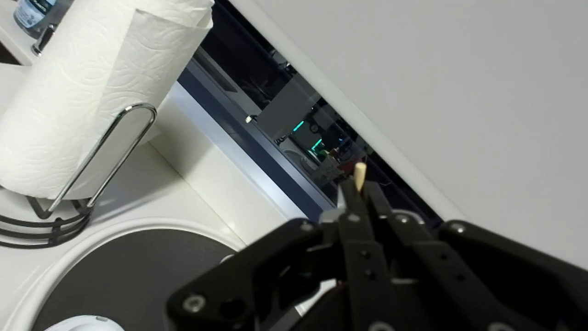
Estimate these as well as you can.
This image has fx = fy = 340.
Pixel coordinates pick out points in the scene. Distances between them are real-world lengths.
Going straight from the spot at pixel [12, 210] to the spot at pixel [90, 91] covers 181 mm.
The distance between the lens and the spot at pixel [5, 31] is 606 mm.
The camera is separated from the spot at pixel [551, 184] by 632 mm.
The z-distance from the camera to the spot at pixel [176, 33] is 313 mm.
